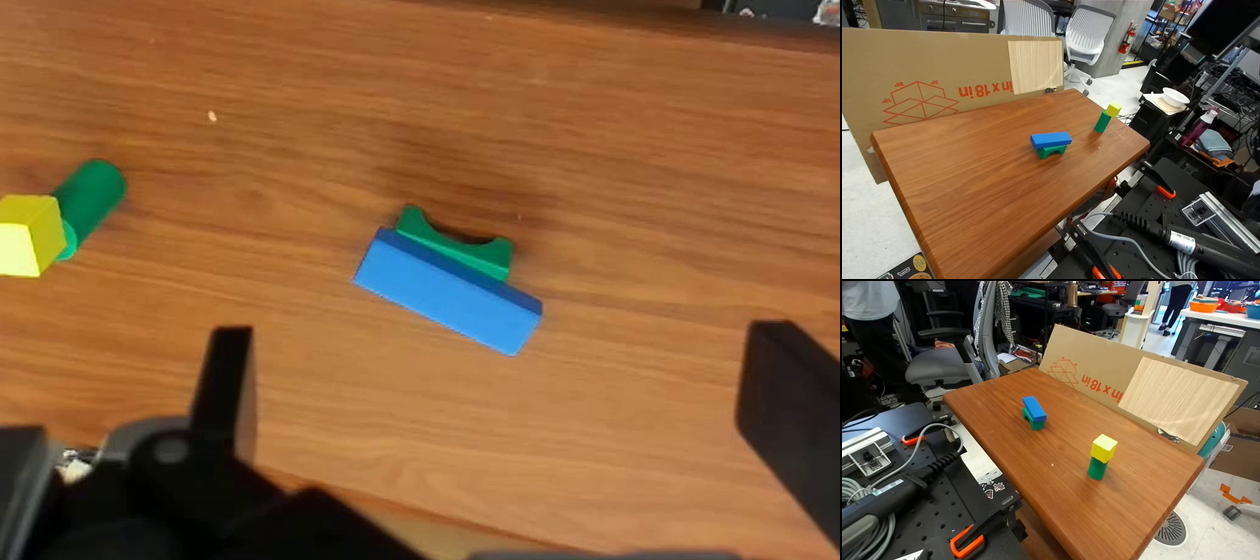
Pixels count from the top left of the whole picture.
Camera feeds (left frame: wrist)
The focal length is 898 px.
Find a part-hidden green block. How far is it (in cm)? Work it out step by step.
Position in the image: (454, 249)
Opposite edges: (401, 213), (510, 264)
Apparent size = sqrt((510 - 401)^2 + (264 - 213)^2) = 120 px
True size ≈ 6.1 cm
Depth = focal length * true size / apparent size = 898 * 6.1 / 120 = 45.6 cm
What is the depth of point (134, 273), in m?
0.541
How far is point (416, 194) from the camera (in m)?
0.470
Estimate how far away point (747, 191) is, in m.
0.426
